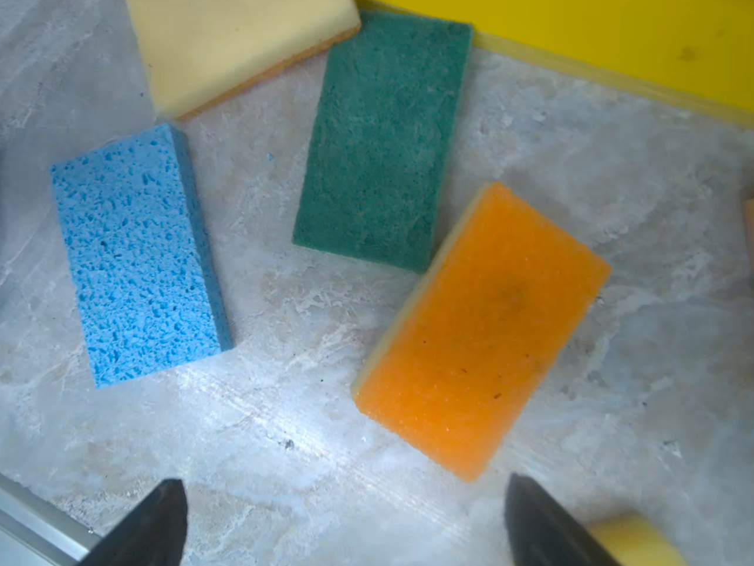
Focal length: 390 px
For the orange foam sponge at (459, 363) and the dark green sponge at (393, 74), the object farther from the fingertips of the gripper is the dark green sponge.
Sliding the orange foam sponge at (459, 363) over to the pale yellow sponge at (240, 3) would move it in the image in this vertical direction: up.
Compared with the jaws, the pale yellow sponge at (240, 3) is further to the left in the image.
